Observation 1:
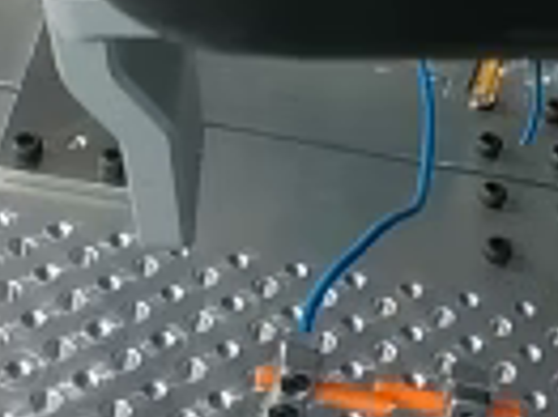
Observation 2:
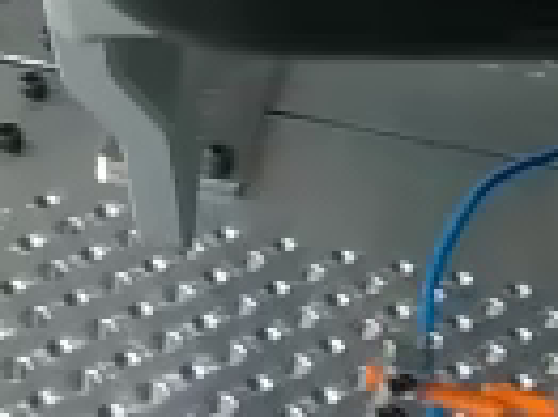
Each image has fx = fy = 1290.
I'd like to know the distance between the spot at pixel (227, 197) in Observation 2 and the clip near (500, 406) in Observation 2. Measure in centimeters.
26.7cm.
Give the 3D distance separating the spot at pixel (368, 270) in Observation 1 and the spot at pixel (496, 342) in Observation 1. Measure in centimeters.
5.0cm.
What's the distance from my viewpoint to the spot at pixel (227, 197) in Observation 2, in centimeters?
44.4cm.
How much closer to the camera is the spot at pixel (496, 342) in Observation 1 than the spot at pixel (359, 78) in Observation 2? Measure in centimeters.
7.6cm.
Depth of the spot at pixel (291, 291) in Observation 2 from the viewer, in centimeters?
41.6cm.
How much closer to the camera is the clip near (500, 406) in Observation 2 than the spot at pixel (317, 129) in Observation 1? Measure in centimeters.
31.1cm.
